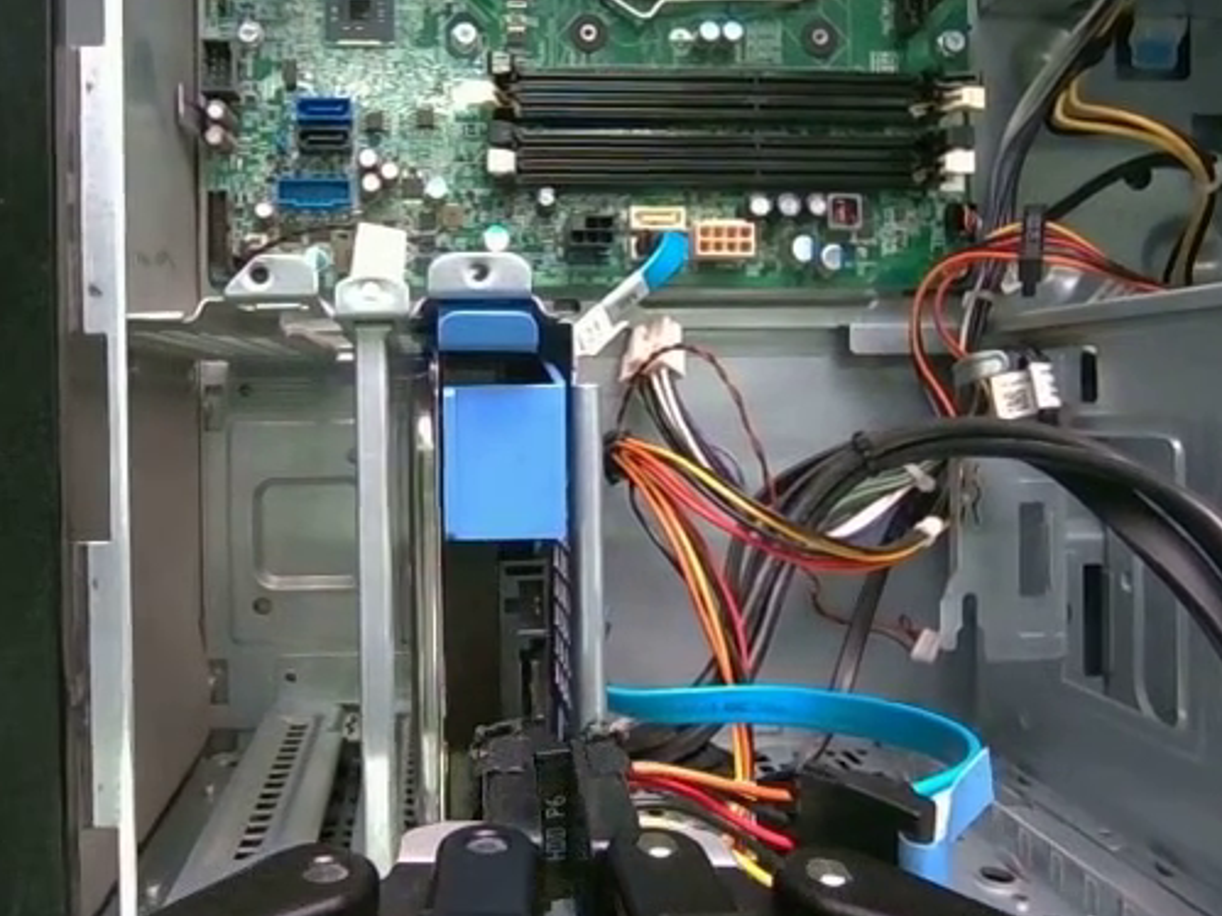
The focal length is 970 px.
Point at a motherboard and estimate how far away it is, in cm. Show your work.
Location: (549, 33)
Edges: (204, 47), (968, 47)
Size in the image = 968 - 204 = 764 px
Real size ≈ 24.6 cm
Distance from the camera = focal length × real size / size in the image = 970 × 24.6 / 764 = 31.2 cm
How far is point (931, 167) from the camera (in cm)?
30.6
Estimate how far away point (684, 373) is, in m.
0.321
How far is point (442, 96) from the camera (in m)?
0.306
